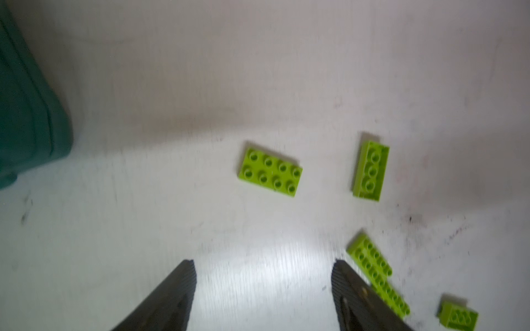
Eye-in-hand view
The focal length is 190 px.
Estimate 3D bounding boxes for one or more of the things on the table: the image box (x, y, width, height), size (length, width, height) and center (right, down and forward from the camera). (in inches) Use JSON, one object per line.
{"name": "green toy brick", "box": [239, 148, 64, 49], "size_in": [2.4, 1.2, 0.6], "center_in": [0.2, 0.3, 7.5]}

